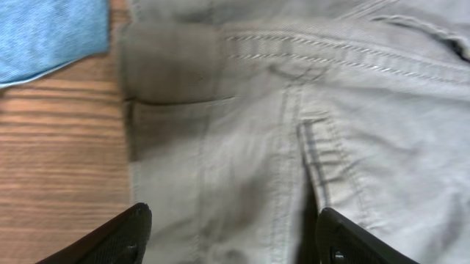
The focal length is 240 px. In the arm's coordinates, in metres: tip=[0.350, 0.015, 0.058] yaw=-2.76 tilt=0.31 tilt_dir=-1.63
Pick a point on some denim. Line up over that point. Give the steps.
Denim: at (53, 30)
Going straight down, the gripper lands at: (220, 162)
Offset right in the picture ≈ -0.086 m
Offset up in the picture ≈ 0.080 m
Picture right, in the arm's axes = (cos(yaw), sin(yaw)) = (cos(-2.76), sin(-2.76)) = (-0.928, -0.372)
Picture up, in the arm's axes = (-sin(yaw), cos(yaw)) = (0.372, -0.928)
Move = offset right · picture right + offset up · picture up = -0.086 · (-0.928, -0.372) + 0.080 · (0.372, -0.928) = (0.110, -0.042) m
New position = tip + move = (0.350, 0.015) + (0.110, -0.042) = (0.460, -0.027) m
Length of the move = √(0.110² + (-0.042)²) = 0.118 m
Lined up to begin with (within 0.02 m)? 0.118 ≥ 0.02, so no
